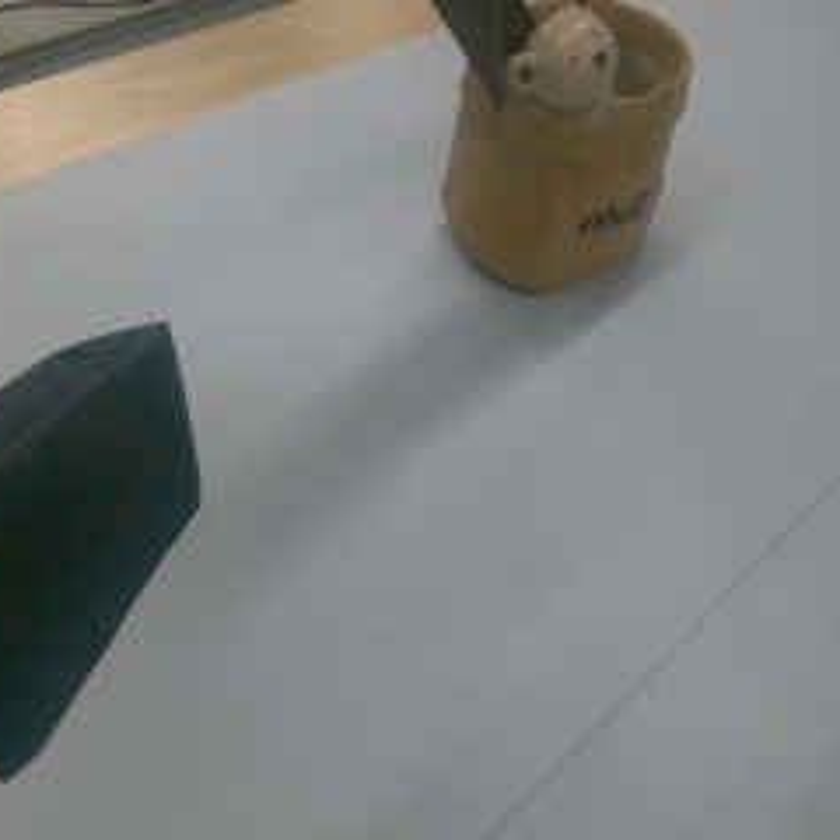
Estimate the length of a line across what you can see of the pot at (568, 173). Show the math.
Physical span ≈ 7.4 cm
Edge pixels: (460, 114), (662, 170)
Apparent span = √((662 − 460)² + (170 − 114)²) = 210 px
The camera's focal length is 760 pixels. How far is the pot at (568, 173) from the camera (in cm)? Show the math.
Distance from the camera = focal length × physical span ÷ apparent span = 760 × 7.4 ÷ 210 = 26.8 cm
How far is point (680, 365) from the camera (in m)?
0.28
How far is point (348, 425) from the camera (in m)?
0.25
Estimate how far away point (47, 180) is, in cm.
30.2
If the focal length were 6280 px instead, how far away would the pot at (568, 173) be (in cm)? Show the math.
Distance from the camera = focal length × physical span ÷ apparent span = 6280 × 7.4 ÷ 210 = 221.3 cm
